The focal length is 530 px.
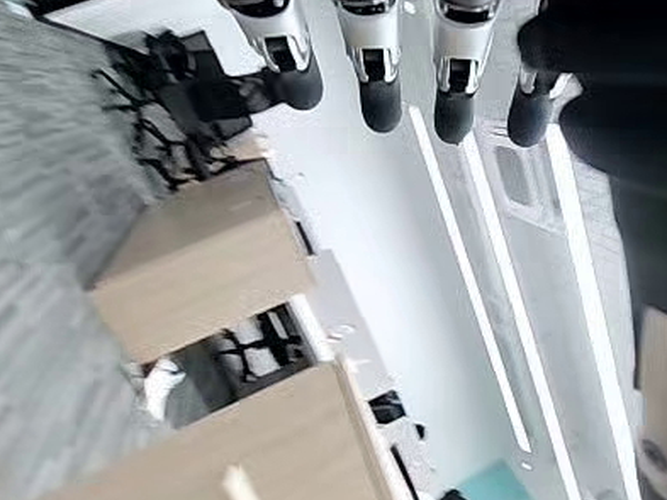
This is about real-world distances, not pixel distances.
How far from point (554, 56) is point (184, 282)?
7.326ft

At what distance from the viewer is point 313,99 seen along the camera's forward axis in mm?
182

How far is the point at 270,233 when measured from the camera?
2192mm

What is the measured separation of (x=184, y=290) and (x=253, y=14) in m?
2.17

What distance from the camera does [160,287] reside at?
2.20m

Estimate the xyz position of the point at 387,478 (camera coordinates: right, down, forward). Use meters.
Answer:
(0.071, 0.298, 0.670)

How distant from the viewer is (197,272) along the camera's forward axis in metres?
2.20

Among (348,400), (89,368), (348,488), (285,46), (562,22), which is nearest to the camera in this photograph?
(562,22)

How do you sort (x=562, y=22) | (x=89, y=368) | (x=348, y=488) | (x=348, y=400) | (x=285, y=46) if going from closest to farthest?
(x=562, y=22), (x=285, y=46), (x=348, y=488), (x=348, y=400), (x=89, y=368)

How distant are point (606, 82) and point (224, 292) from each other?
2.23 m

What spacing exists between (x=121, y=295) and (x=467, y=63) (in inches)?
87.17

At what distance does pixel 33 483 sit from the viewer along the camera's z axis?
144.6cm

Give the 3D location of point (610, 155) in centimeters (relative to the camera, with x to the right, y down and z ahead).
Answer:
(3.2, -1.1, 5.7)

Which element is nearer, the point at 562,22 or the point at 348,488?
the point at 562,22

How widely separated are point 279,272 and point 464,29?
2.11 m

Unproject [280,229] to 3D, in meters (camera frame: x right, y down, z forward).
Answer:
(-0.205, -0.081, 2.192)

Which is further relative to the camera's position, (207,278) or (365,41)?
(207,278)

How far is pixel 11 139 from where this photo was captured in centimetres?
223.4

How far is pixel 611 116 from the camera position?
2.18 inches

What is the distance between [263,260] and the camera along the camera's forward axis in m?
2.21

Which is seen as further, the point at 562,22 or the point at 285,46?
the point at 285,46

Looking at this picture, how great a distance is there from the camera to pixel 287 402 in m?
0.92

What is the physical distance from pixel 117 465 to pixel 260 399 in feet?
0.86
